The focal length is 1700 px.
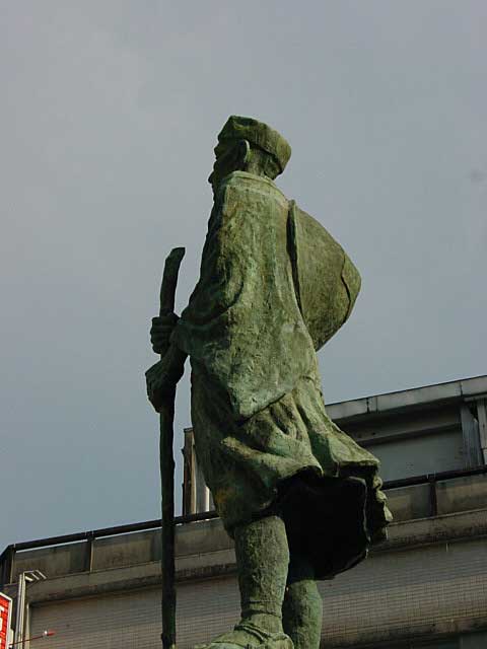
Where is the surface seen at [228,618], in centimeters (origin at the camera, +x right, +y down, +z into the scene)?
(-25, 494, 2861)

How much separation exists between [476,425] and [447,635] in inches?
358

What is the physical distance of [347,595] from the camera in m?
28.6

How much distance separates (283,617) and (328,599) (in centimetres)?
1959

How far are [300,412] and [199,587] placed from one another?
21.1 m

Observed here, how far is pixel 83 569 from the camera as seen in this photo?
31.3 metres

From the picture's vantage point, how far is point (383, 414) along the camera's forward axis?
3644cm

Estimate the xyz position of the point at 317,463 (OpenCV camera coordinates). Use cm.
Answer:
(38, 72, 881)

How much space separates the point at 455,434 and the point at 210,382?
27.5 m

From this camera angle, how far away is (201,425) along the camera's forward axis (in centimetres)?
931

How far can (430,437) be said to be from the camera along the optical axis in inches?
1441

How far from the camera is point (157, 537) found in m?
30.9

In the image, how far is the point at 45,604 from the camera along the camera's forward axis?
3123 centimetres

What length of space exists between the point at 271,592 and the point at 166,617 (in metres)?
0.83

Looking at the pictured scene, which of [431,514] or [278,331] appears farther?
[431,514]

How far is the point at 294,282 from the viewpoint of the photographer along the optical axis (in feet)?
31.8

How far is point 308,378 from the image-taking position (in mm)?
9375

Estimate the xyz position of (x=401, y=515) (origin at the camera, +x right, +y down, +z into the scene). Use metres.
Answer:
(2.72, 3.29, 29.27)

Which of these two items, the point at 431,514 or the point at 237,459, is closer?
the point at 237,459

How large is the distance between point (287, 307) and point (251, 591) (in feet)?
5.46

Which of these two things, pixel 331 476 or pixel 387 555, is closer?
pixel 331 476
